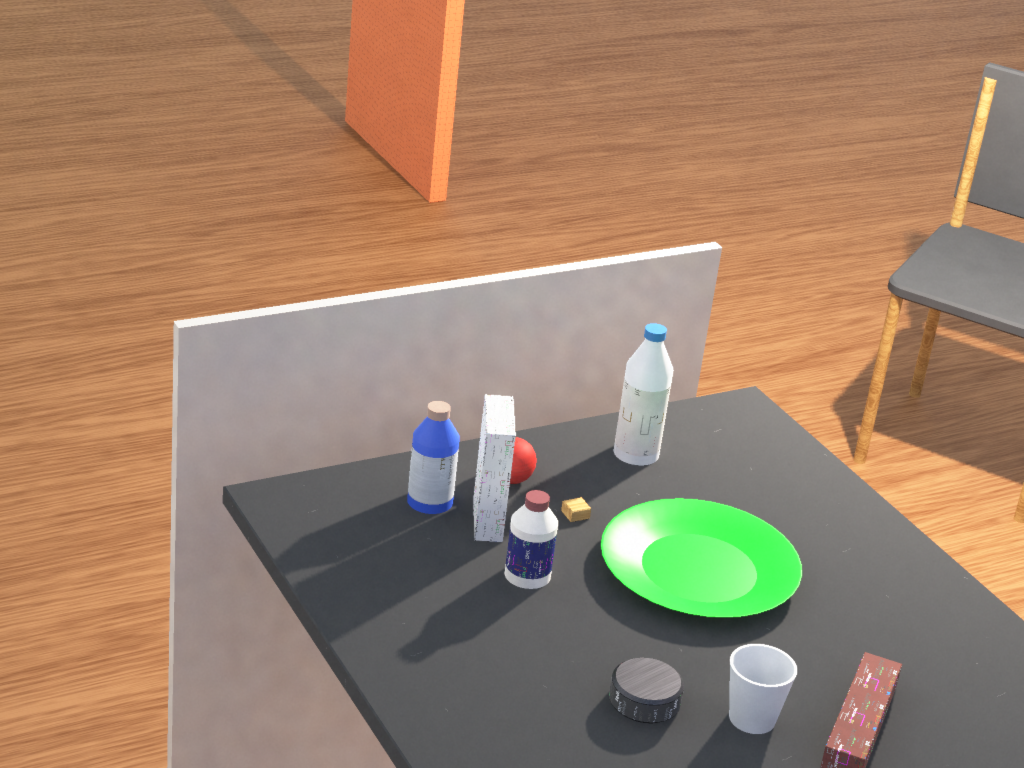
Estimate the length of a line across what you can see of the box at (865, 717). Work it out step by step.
Physical span: about 4.8 cm
Edges: (841, 708), (881, 723)
Span in the image = sqrt((881 - 841)^2 + (723 - 708)^2) = 43 px
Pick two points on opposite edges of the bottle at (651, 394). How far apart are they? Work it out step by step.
Physical span: about 6.4 cm
Edges: (623, 390), (668, 397)
Span in the image = sqrt((668 - 623)^2 + (397 - 390)^2) = 46 px
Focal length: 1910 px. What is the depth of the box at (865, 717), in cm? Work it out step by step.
Distance from the camera = focal length * physical span / span in the image = 1910 * 4.8 / 43 = 213.2 cm
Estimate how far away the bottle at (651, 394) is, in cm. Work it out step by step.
Distance from the camera = focal length * physical span / span in the image = 1910 * 6.4 / 46 = 265.7 cm
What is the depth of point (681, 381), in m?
3.073
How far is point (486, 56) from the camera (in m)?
6.363
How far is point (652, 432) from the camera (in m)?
2.671
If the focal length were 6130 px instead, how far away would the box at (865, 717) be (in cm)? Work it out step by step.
Distance from the camera = focal length * physical span / span in the image = 6130 * 4.8 / 43 = 684.3 cm
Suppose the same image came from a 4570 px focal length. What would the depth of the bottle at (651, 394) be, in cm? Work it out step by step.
Distance from the camera = focal length * physical span / span in the image = 4570 * 6.4 / 46 = 635.8 cm
